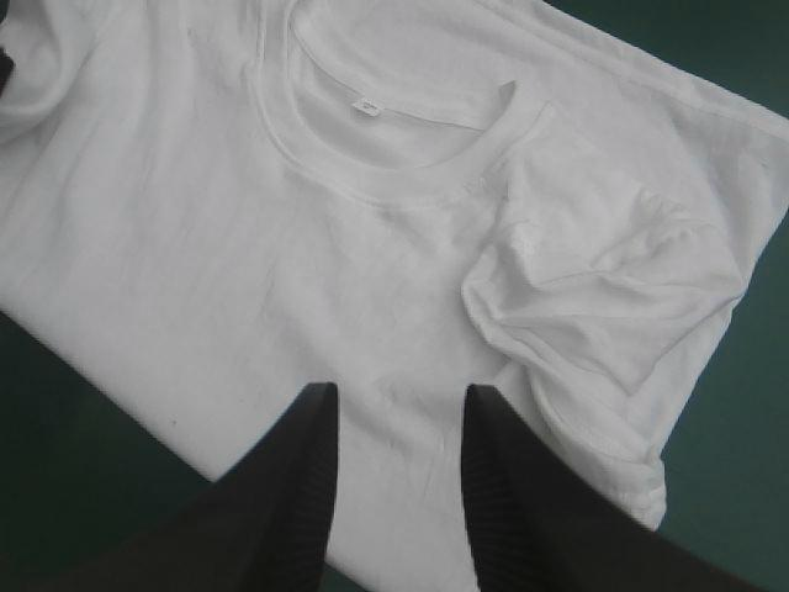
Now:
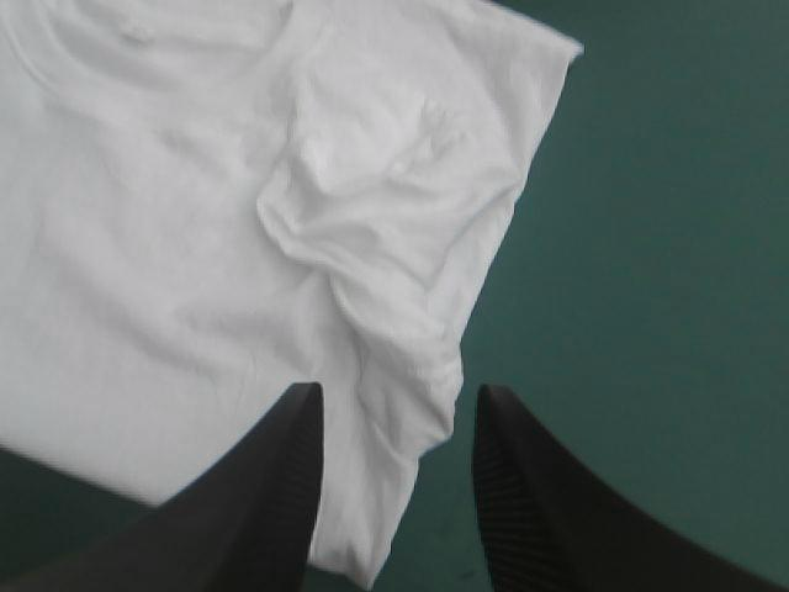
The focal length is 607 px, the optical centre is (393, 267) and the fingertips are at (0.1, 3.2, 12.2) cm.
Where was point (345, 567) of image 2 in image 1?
out of view
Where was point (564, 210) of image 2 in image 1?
out of view
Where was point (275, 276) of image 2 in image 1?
[472, 360]
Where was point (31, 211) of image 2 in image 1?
[264, 270]
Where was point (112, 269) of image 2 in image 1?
[327, 333]
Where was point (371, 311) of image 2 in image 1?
[572, 416]
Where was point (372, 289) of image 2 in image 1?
[574, 392]
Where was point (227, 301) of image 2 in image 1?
[426, 379]
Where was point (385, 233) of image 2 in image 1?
[593, 335]
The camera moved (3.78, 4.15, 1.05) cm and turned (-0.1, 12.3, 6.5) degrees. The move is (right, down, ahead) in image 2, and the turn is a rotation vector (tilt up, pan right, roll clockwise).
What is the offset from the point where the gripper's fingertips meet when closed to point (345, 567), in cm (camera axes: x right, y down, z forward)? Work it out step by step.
Same point in image 1: out of view, so can't triangulate
Estimated depth: about 26.9 cm
Right of the camera = (x - centre x) * depth / focal length = (345 - 393) * 26.9 / 607 = -2.1 cm
Down from the camera = (y - centre y) * depth / focal length = (567 - 267) * 26.9 / 607 = 13.3 cm
From the fingertips = (right, down, depth) - fingertips = (-2.1, 13.3, 26.9) - (0.1, 3.2, 12.2) = (-2.2, 10.1, 14.7) cm
If I closed now, would that point be between the fingertips? no
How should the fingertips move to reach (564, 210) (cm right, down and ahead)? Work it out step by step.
Same point in image 1: out of view, so can't triangulate
Estimated depth: about 33.6 cm
Right of the camera = (x - centre x) * depth / focal length = (564 - 393) * 33.6 / 607 = 9.5 cm
Down from the camera = (y - centre y) * depth / focal length = (210 - 267) * 33.6 / 607 = -3.2 cm
From the fingertips = (right, down, depth) - fingertips = (9.5, -3.2, 33.6) - (0.1, 3.2, 12.2) = (9.4, -6.4, 21.4) cm
If I closed now, would that point be between the fingertips? no
